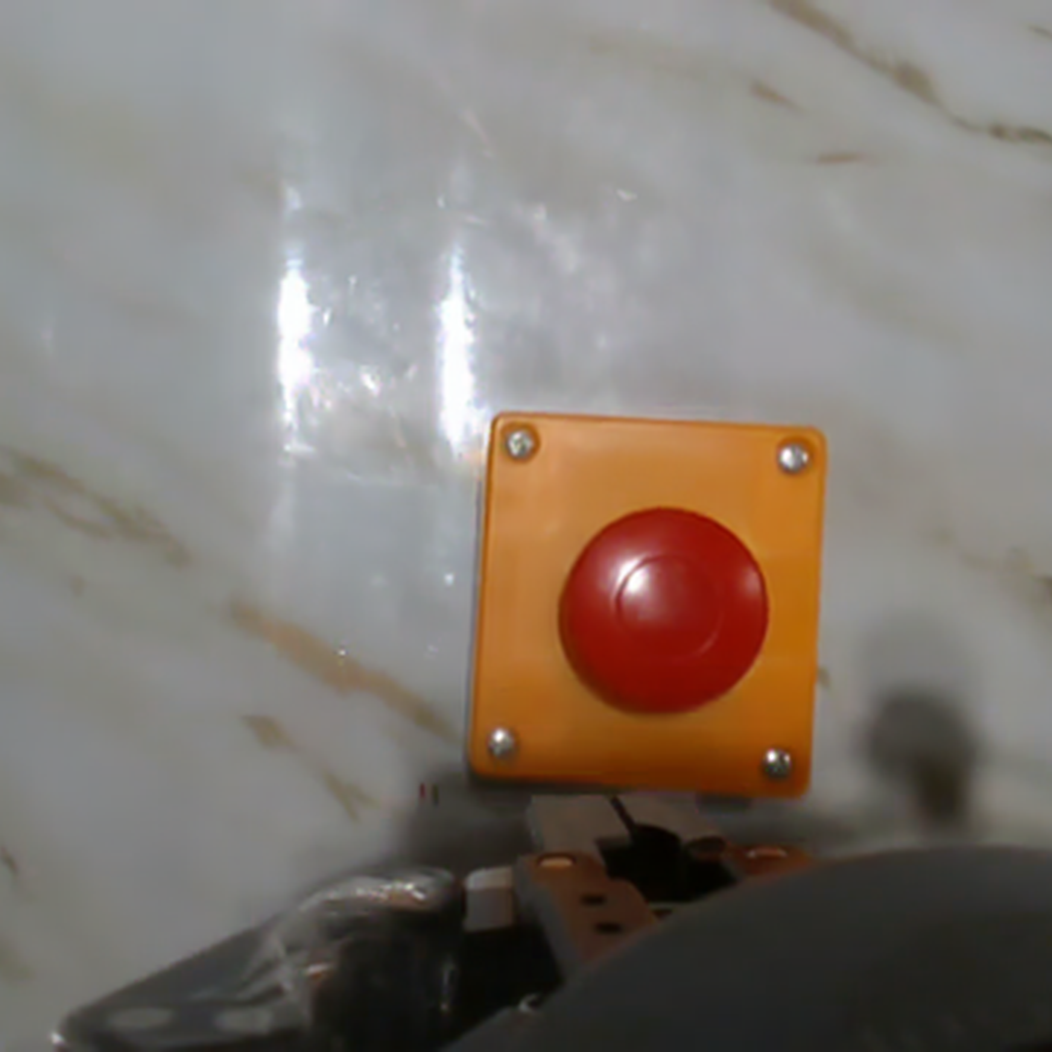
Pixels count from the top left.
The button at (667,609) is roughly 4.1 centimeters across.
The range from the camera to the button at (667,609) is 26.6 centimeters.
